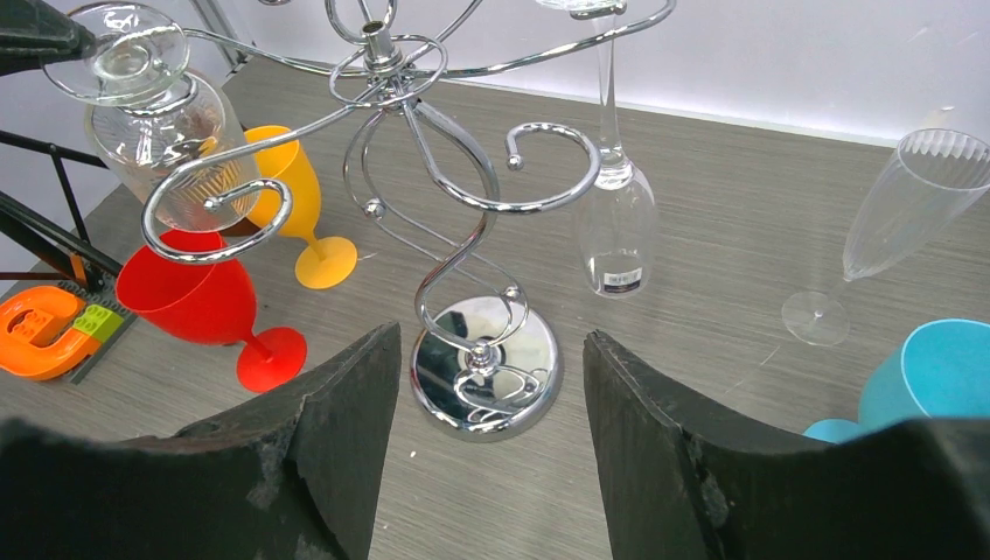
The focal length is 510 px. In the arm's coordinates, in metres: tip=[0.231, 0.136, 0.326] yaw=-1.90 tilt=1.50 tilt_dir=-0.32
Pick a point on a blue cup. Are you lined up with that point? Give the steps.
Blue cup: pixel (929, 382)
Going straight down, the gripper lands at: (547, 529)
Gap right in the picture ≈ 0.256 m
Gap up in the picture ≈ 0.062 m
Picture right, in the arm's axes = (cos(yaw), sin(yaw)) = (cos(-1.90), sin(-1.90)) = (-0.323, -0.946)
Picture up, in the arm's axes = (-sin(yaw), cos(yaw)) = (0.946, -0.323)
Move = gap right * picture right + gap up * picture up = 0.256 * (-0.323, -0.946) + 0.062 * (0.946, -0.323) = (-0.024, -0.262) m
Target = tip + move = (0.231, 0.136) + (-0.024, -0.262) = (0.207, -0.126) m
Distance to move = sqrt((-0.024)^2 + (-0.262)^2) = 0.263 m
Lined up (within 0.02 m)? 0.263 >= 0.02, so no
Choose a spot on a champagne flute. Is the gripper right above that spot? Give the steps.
Champagne flute: pixel (943, 168)
Going straight down, the gripper lands at: (547, 529)
Gap right in the picture ≈ 0.276 m
Gap up in the picture ≈ 0.175 m
Picture right, in the arm's axes = (cos(yaw), sin(yaw)) = (cos(-1.90), sin(-1.90)) = (-0.323, -0.946)
Picture up, in the arm's axes = (-sin(yaw), cos(yaw)) = (0.946, -0.323)
Move = gap right * picture right + gap up * picture up = 0.276 * (-0.323, -0.946) + 0.175 * (0.946, -0.323) = (0.076, -0.318) m
Target = tip + move = (0.231, 0.136) + (0.076, -0.318) = (0.307, -0.182) m
Distance to move = sqrt(0.076^2 + (-0.318)^2) = 0.327 m
Lined up (within 0.02 m)? 0.327 >= 0.02, so no
